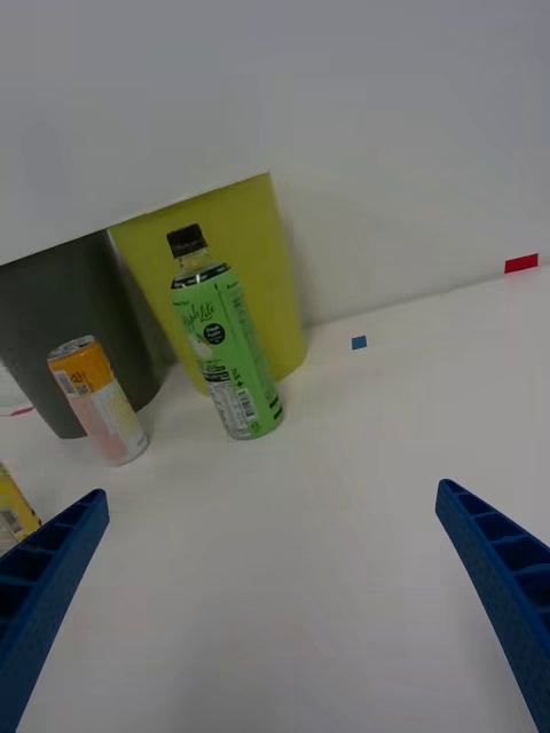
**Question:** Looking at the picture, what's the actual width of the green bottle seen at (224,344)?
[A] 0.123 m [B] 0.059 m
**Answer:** B

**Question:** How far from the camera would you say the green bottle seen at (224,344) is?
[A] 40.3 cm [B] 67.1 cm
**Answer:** A

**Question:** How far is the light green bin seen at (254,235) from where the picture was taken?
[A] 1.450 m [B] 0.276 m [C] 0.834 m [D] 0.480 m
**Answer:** D

